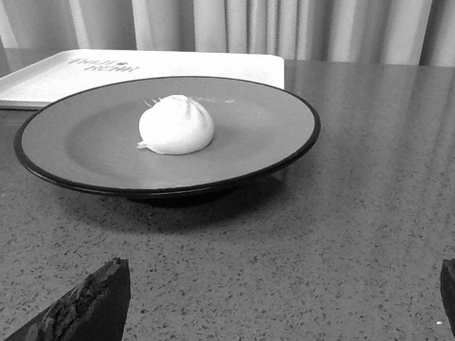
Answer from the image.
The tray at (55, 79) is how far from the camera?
The tray at (55, 79) sits 21.9 inches from the camera.

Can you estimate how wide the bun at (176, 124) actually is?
For the bun at (176, 124), the width is 2.3 inches.

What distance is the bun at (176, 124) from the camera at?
Looking through the camera, the bun at (176, 124) is about 11.2 inches away.

